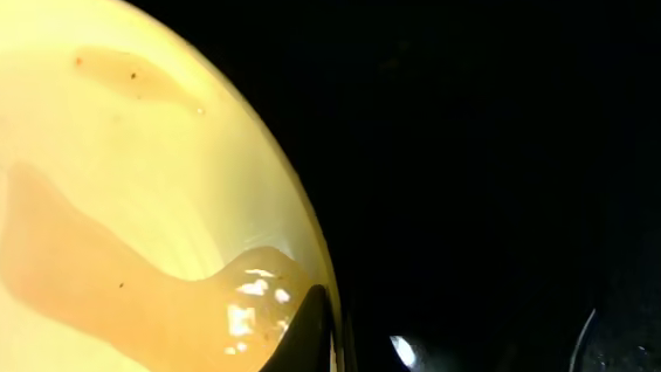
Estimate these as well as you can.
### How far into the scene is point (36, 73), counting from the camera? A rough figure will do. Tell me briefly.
That's 0.11 m.

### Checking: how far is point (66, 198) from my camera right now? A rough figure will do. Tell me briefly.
Estimated at 0.11 m.

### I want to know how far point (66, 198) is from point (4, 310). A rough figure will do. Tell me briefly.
Roughly 0.05 m.

